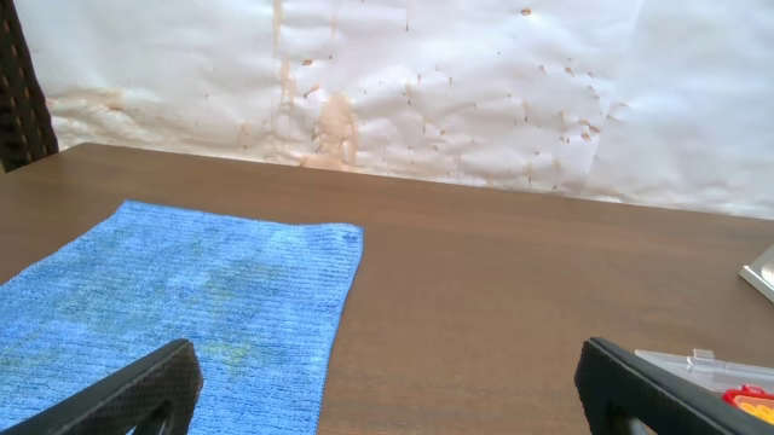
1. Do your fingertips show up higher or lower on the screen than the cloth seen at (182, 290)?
lower
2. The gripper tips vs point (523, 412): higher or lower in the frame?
higher
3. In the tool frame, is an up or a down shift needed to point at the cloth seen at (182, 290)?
down
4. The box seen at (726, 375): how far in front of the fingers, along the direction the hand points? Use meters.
0.175
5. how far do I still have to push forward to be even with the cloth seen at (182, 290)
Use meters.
0.206
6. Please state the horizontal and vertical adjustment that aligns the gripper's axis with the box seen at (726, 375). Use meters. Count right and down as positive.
[+0.274, +0.183]
